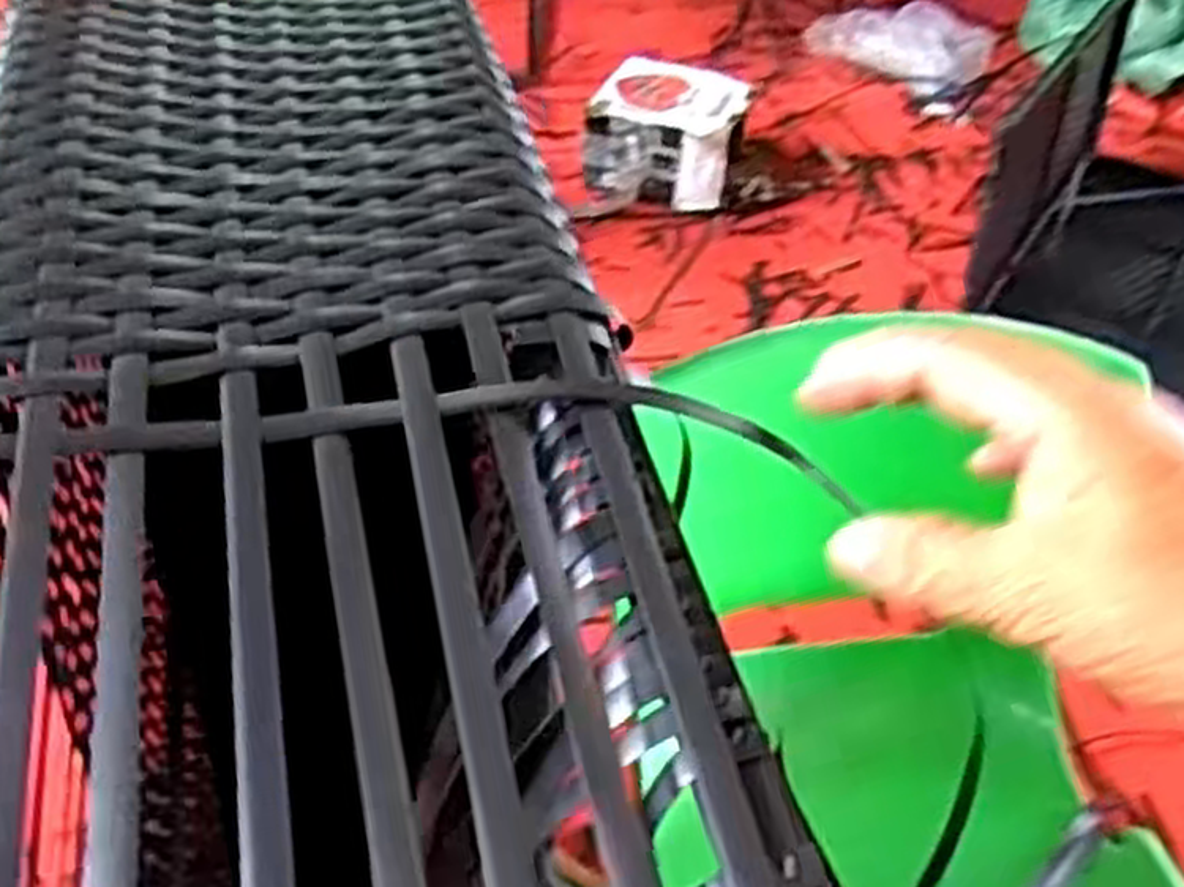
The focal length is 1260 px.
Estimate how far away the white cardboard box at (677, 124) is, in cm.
179.9
